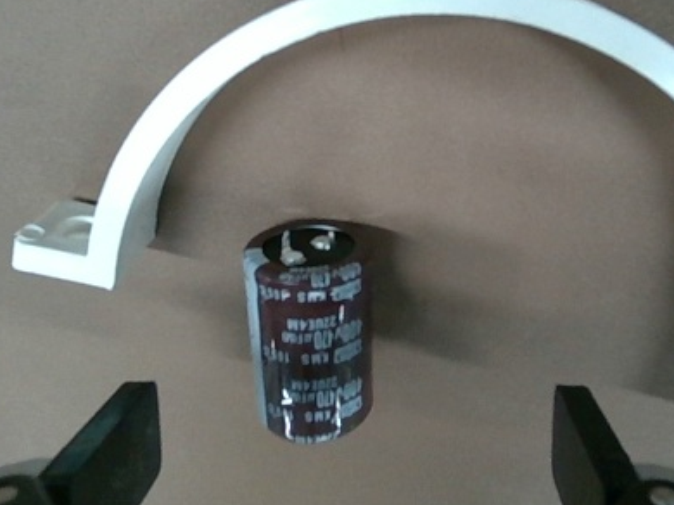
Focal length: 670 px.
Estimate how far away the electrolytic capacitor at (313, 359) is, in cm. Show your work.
Physical size ≈ 5.3 cm
Edge pixels: (300, 220), (321, 442)
Apparent size = √((321 - 300)² + (442 - 220)²) = 223 px
Depth = focal length · physical size / apparent size = 670 · 5.3 / 223 = 15.9 cm
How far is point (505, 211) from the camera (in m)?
0.164
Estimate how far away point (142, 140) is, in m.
0.143
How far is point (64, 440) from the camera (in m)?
0.206
